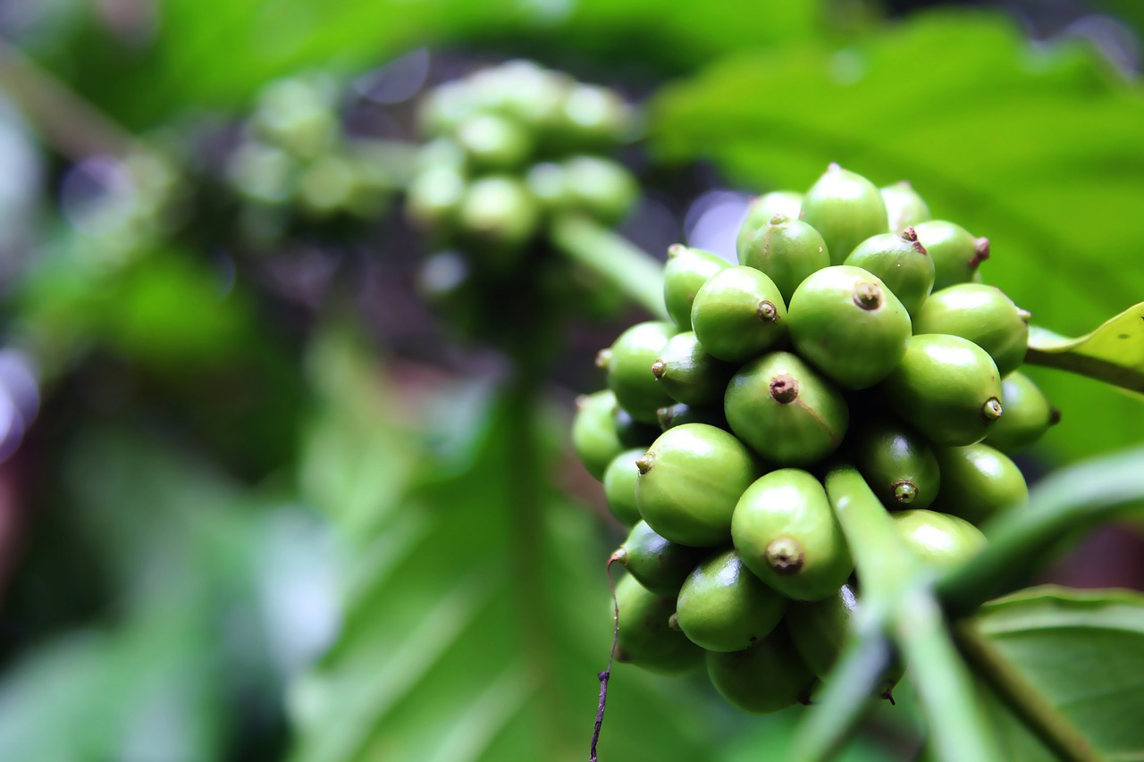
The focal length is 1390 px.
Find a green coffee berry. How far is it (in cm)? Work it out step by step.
Pixel: (792, 536)
Edge pixels: (758, 480), (828, 596)
Size in pixels = sqrt((828 - 758)**2 + (596 - 480)**2) = 135 px
Actual size ~ 1.3 cm
Distance from the camera = focal length * actual size / size in pixels = 1390 * 1.3 / 135 = 13.4 cm
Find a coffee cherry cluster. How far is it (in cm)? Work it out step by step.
Pixel: (797, 407)
Edge pixels: (646, 668), (935, 224)
Size in pixels = sqrt((935 - 646)**2 + (668 - 224)**2) = 530 px
Actual size ~ 5.4 cm
Distance from the camera = focal length * actual size / size in pixels = 1390 * 5.4 / 530 = 14.2 cm
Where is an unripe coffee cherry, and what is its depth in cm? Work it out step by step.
Pixel: (693, 483)
Edge pixels: (664, 536), (724, 431)
Size in pixels = sqrt((724 - 664)**2 + (536 - 431)**2) = 121 px
Actual size ~ 1.2 cm
Distance from the camera = focal length * actual size / size in pixels = 1390 * 1.2 / 121 = 13.8 cm
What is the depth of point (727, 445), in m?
0.139
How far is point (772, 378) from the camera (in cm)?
13.7
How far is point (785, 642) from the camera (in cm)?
14.2
